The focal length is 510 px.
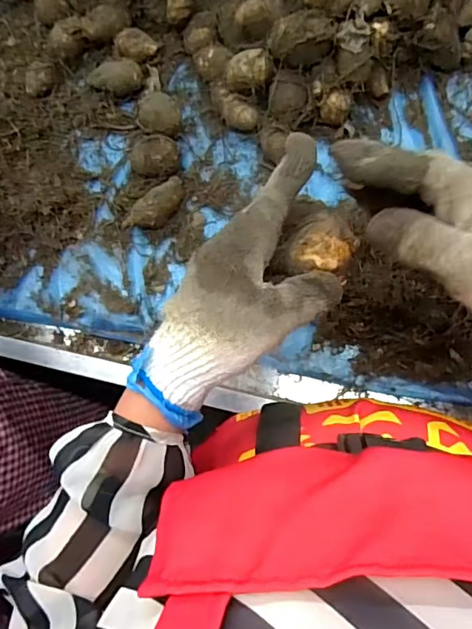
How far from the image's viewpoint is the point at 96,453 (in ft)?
0.986

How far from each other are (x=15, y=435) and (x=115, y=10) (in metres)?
0.470

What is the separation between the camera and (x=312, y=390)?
482 millimetres

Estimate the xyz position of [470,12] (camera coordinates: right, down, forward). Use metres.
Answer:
(0.225, -0.289, 0.483)

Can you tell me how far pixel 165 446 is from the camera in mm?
301

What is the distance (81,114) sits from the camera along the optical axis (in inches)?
21.19

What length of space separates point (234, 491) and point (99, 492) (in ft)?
0.321

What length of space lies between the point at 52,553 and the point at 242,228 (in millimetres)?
226

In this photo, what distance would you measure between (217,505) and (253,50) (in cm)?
41.7

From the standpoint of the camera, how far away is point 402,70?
509 millimetres

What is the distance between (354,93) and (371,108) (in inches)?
1.48

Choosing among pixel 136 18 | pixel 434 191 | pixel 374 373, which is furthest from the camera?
pixel 136 18

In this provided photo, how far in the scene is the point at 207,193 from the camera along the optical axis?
0.517m

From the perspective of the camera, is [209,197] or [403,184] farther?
[209,197]

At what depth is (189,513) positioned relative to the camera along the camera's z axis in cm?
24.2

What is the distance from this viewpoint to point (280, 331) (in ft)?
1.000

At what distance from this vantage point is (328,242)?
0.317 metres

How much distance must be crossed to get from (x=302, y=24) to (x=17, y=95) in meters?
0.311

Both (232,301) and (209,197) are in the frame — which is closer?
(232,301)

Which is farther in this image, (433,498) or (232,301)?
(232,301)

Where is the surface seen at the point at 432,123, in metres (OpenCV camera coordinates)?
(0.198, -0.193, 0.508)

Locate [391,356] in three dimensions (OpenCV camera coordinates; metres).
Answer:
(0.146, 0.039, 0.475)

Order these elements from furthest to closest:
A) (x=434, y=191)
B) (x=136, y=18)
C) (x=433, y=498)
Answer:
(x=136, y=18) > (x=434, y=191) > (x=433, y=498)
